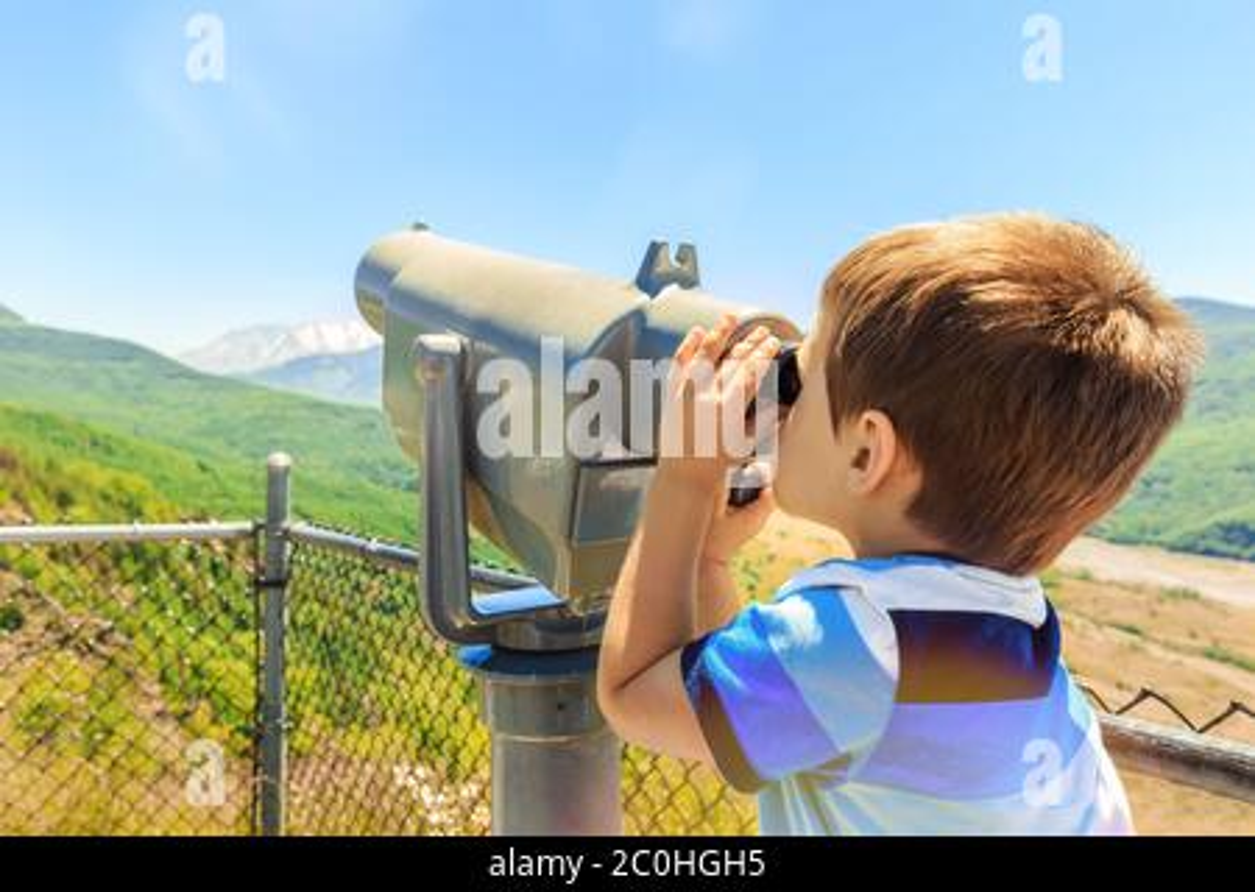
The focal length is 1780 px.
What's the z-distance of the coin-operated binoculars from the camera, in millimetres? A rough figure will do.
1124 mm
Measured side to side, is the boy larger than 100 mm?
Yes
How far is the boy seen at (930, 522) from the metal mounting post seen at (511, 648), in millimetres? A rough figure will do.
347 mm
